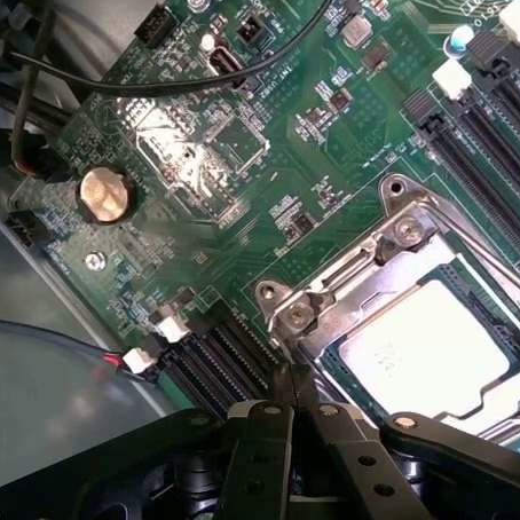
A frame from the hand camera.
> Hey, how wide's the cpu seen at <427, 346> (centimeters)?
4.3 centimeters
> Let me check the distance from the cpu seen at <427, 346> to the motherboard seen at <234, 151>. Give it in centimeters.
9.2 centimeters
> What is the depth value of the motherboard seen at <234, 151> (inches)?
6.1 inches
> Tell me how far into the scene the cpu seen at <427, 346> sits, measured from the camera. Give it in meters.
0.146 meters
